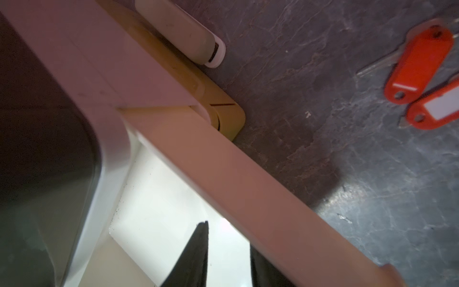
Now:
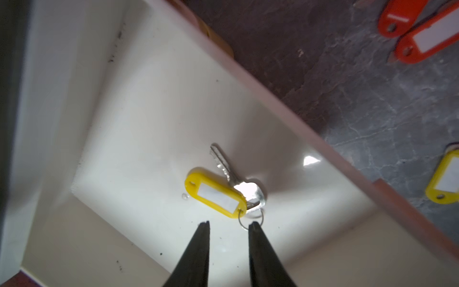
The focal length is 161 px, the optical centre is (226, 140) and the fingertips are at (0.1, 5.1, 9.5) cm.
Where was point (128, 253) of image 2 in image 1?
out of view
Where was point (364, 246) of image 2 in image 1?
out of view
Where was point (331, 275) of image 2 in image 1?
out of view
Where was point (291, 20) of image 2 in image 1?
[297, 86]
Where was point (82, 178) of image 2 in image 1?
[118, 223]
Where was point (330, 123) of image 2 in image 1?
[344, 180]
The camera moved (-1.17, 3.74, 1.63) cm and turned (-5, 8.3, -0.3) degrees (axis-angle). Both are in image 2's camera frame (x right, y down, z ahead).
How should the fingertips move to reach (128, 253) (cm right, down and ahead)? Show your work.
Match in image 1: out of view, so can't triangulate
Depth by eye: about 15.9 cm
Right of the camera: about -9.7 cm
Down from the camera: about 10.5 cm
Offset = (right, down, depth) - fingertips = (-9.7, 10.5, 15.9) - (0.1, 5.1, 9.5) = (-9.8, 5.4, 6.4) cm
If I closed now, would that point be between the fingertips? no
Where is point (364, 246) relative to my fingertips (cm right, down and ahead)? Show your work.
Match in image 1: out of view, so can't triangulate
Depth by eye: about 9.3 cm
Right of the camera: about 8.1 cm
Down from the camera: about 5.8 cm
Offset = (right, down, depth) - fingertips = (8.1, 5.8, 9.3) - (0.1, 5.1, 9.5) = (8.0, 0.7, -0.2) cm
If I closed now, would that point be between the fingertips? no
